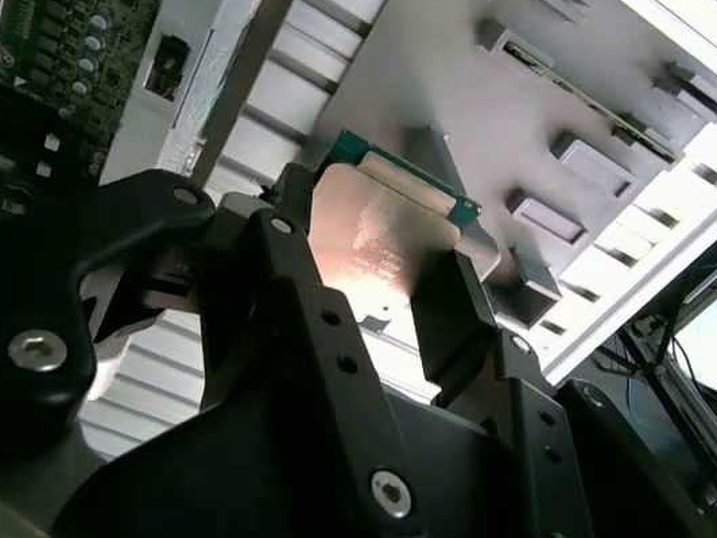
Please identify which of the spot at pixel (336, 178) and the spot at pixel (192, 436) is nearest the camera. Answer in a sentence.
Measured from the camera, the closer of the spot at pixel (336, 178) and the spot at pixel (192, 436) is the spot at pixel (192, 436).
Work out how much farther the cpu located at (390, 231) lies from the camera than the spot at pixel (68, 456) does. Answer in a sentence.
Depth-wise, the cpu located at (390, 231) exceeds the spot at pixel (68, 456) by 83 mm.
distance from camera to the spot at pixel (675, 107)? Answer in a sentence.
Along the camera's viewing axis, the spot at pixel (675, 107) is 345 mm out.
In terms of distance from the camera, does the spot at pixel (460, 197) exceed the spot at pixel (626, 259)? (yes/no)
No
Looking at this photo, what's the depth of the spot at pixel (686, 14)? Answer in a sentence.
The estimated depth of the spot at pixel (686, 14) from the camera is 318 mm.
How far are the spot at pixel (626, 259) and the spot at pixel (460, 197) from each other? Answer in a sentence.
The 3D distance between the spot at pixel (626, 259) and the spot at pixel (460, 197) comes to 332 mm.
